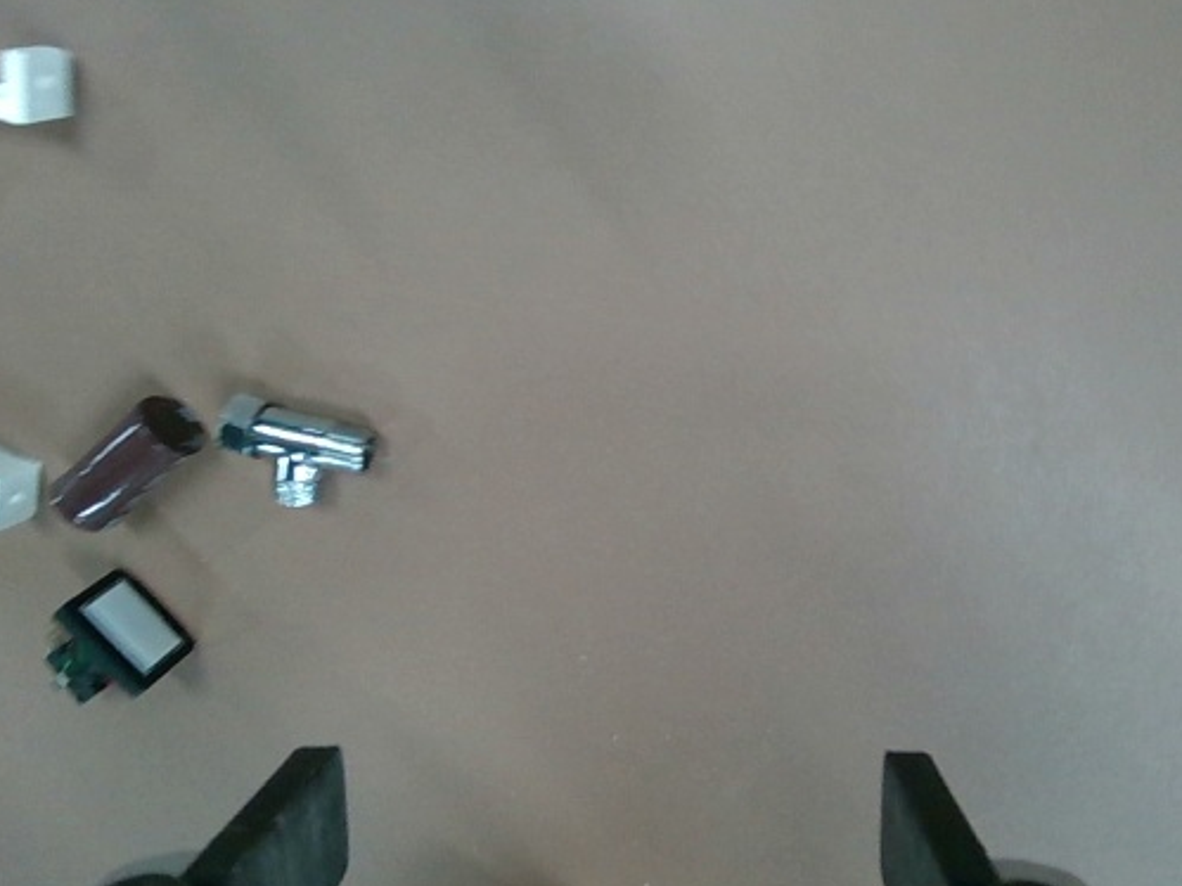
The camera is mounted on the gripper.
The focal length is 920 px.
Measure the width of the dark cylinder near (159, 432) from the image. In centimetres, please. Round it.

about 3 centimetres

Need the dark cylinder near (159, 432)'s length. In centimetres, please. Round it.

about 7 centimetres

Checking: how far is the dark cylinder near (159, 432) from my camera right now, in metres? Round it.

about 0.37 metres

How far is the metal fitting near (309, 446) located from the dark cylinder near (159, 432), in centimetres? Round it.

about 6 centimetres

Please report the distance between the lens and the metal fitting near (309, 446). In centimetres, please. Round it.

about 37 centimetres

